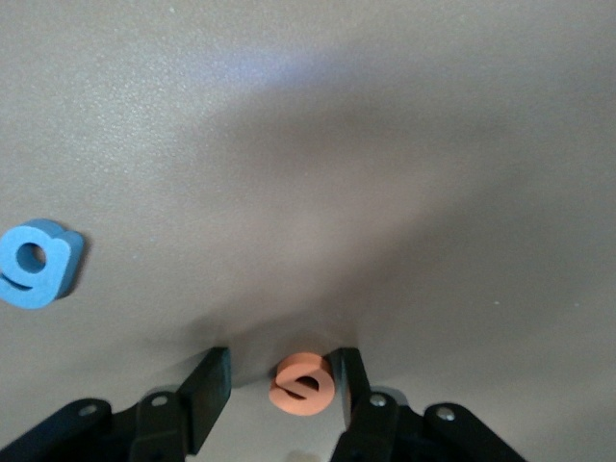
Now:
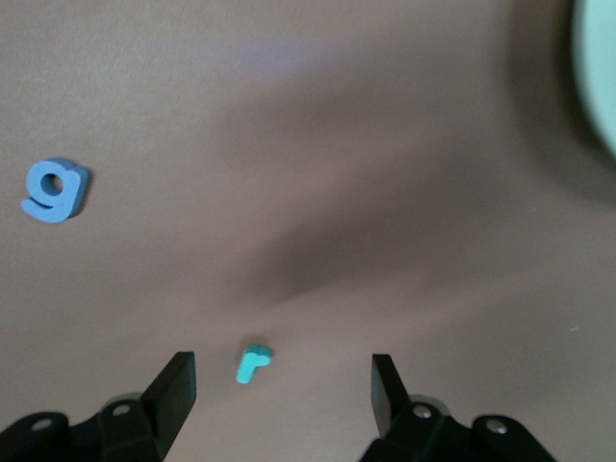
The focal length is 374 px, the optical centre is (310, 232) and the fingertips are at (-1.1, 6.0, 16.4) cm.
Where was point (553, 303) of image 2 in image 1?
out of view
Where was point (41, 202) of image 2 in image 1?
[17, 281]
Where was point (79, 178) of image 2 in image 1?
[69, 248]
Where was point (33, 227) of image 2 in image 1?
[7, 313]
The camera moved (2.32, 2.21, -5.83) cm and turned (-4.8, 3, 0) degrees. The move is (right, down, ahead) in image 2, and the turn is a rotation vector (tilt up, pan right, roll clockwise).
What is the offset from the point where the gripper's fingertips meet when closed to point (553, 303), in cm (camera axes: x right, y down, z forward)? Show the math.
Match in image 1: out of view, so can't triangulate
Depth ≈ 24.2 cm
Right of the camera ≈ 16.0 cm
Down from the camera ≈ 4.7 cm
From the fingertips = (right, down, depth) - fingertips = (16.0, 4.7, 24.2) - (-1.1, 6.0, 16.4) = (17.1, -1.3, 7.8) cm
Between the fingers? no
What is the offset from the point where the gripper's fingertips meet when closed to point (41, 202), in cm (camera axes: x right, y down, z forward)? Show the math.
Match in image 1: (17, 281)
Lens distortion: small
Corrected for the turn = (17, 281) rotated by (4.8, -3, 0) degrees = (-14, 251)
Shift in x = -14 - 41 = -55 px
Pixels from centre = -14 - 310 = -324 px
Depth = (focal length * move right - pixels from centre * move ahead) / shift = (374 * 2.32 - (-324) * (-5.83)) / (-55) = (867.68 - 1888.92) / (-55) = -1021.24 / (-55) = 18.6 cm
Right of the camera ≈ -13.6 cm
Down from the camera ≈ -1.5 cm
From the fingertips = (right, down, depth) - fingertips = (-13.6, -1.5, 18.6) - (-1.1, 6.0, 16.4) = (-12.5, -7.5, 2.2) cm
Between the fingers? no
